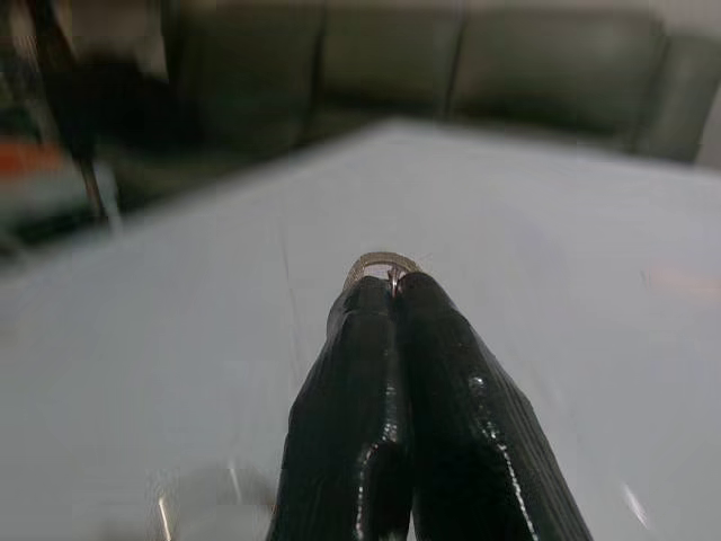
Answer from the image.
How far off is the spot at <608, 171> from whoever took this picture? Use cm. 87.3 cm
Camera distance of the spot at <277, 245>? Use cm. 33.0 cm
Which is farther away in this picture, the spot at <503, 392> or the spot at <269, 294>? The spot at <269, 294>
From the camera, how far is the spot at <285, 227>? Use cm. 35.8 cm
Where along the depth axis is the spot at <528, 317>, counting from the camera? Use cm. 27.5 cm
